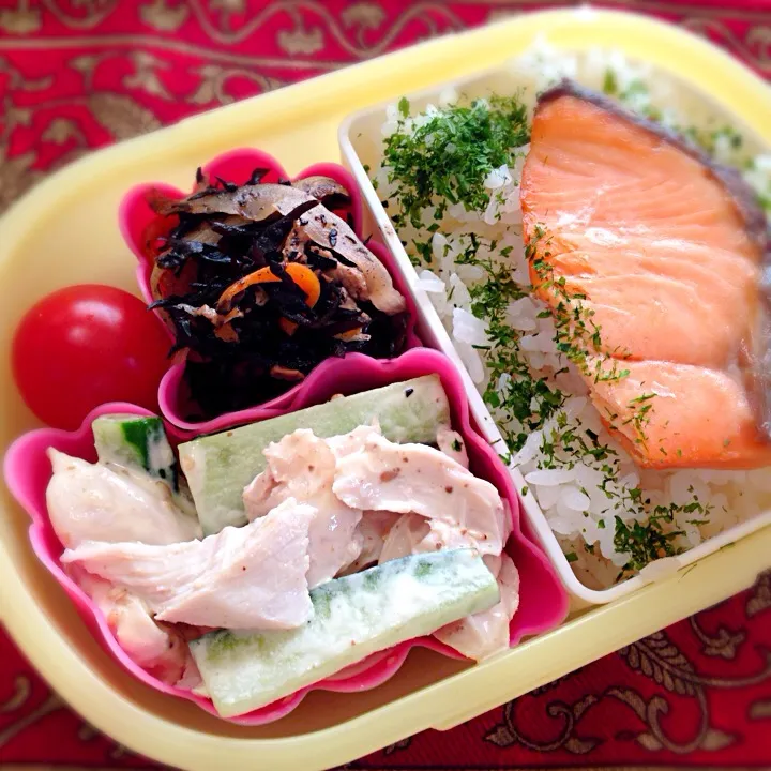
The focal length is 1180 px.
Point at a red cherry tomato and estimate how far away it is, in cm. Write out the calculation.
Position in the image: (88, 353)
Endpoints: (14, 373), (165, 333)
Apparent size = sqrt((165 - 14)^2 + (373 - 333)^2) = 156 px
Physical size ≈ 2.9 cm
Distance = focal length * physical size / apparent size = 1180 * 2.9 / 156 = 21.9 cm
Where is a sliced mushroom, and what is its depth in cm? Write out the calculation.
Position in the image: (239, 202)
Endpoints: (153, 207), (314, 198)
Apparent size = sqrt((314 - 153)^2 + (207 - 198)^2) = 161 px
Physical size ≈ 2.9 cm
Distance = focal length * physical size / apparent size = 1180 * 2.9 / 161 = 21.3 cm
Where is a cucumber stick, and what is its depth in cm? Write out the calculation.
Position in the image: (343, 626)
Endpoints: (206, 684), (486, 569)
Apparent size = sqrt((486 - 206)^2 + (684 - 569)^2) = 303 px
Physical size ≈ 4.9 cm
Distance = focal length * physical size / apparent size = 1180 * 4.9 / 303 = 19.1 cm
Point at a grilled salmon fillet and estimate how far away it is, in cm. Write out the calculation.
Position in the image: (649, 278)
Endpoints: (569, 82), (726, 465)
Apparent size = sqrt((726 - 569)^2 + (465 - 82)^2) = 414 px
Physical size ≈ 7.6 cm
Distance = focal length * physical size / apparent size = 1180 * 7.6 / 414 = 21.7 cm
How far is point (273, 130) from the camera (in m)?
0.245
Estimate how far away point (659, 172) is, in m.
0.225
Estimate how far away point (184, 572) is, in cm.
19.2
